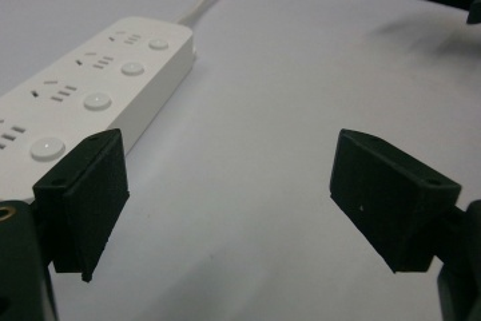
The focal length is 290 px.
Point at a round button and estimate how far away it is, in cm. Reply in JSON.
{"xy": [48, 149], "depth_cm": 13.3}
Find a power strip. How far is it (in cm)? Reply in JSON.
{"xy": [104, 88], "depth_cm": 17.5}
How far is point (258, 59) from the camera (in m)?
0.290
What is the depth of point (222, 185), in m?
0.171
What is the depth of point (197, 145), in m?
0.194
